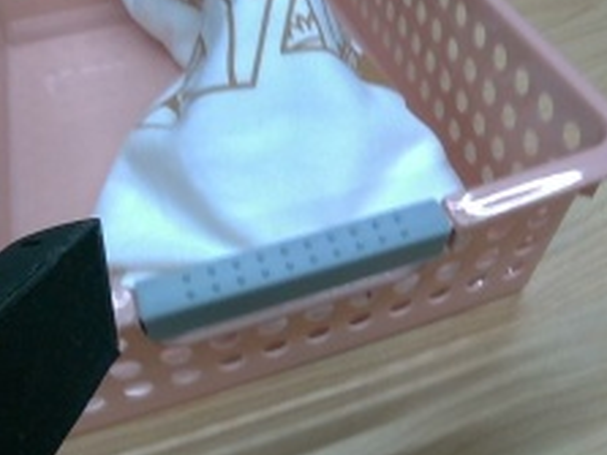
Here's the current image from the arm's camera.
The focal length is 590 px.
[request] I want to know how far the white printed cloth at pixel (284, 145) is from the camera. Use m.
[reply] About 0.208 metres.
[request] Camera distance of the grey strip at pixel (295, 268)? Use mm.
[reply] Depth: 140 millimetres.
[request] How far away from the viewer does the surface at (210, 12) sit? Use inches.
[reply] I'd estimate 9.1 inches.
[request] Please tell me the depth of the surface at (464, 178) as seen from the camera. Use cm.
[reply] Estimated at 25.7 centimetres.
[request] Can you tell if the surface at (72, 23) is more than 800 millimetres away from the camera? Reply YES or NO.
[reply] NO.
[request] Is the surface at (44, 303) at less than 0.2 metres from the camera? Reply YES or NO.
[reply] YES.
